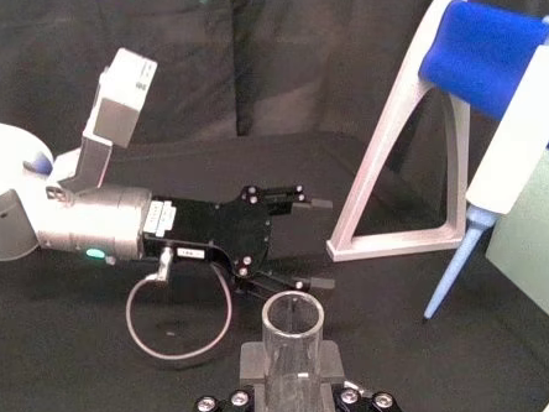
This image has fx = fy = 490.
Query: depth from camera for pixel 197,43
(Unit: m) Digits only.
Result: 0.710
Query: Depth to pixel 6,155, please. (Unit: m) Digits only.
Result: 0.352
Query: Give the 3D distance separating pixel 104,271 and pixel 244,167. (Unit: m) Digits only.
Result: 0.288
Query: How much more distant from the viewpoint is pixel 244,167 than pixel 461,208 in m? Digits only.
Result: 0.167
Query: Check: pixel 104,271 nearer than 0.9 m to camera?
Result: yes
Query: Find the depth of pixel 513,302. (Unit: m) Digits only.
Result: 0.500
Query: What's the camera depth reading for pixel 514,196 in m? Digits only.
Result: 0.317
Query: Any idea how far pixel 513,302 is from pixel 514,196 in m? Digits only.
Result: 0.227
